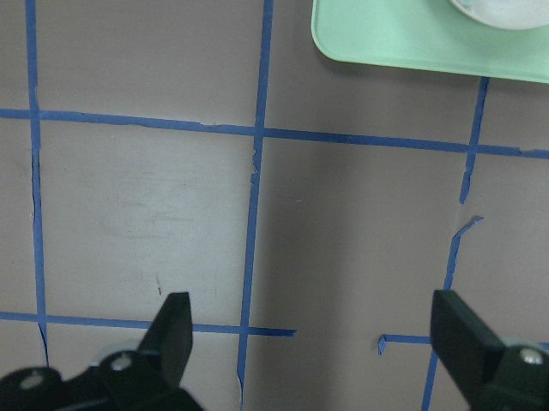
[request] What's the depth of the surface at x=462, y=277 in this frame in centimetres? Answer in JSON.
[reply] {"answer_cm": 48.4}
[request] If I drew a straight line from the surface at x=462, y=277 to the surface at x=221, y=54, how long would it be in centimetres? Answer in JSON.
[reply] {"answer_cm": 37.8}
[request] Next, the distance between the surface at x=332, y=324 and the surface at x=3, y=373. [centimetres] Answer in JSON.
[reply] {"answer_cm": 41.3}
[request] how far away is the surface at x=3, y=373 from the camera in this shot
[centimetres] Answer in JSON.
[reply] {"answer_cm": 49.6}
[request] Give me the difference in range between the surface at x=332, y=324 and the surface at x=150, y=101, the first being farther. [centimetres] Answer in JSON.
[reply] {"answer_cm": 6.8}
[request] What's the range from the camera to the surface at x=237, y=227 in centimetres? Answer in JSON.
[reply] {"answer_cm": 46.0}
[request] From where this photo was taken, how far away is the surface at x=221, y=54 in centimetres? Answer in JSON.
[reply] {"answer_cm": 41.7}
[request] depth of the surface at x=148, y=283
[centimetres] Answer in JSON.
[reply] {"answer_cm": 47.3}
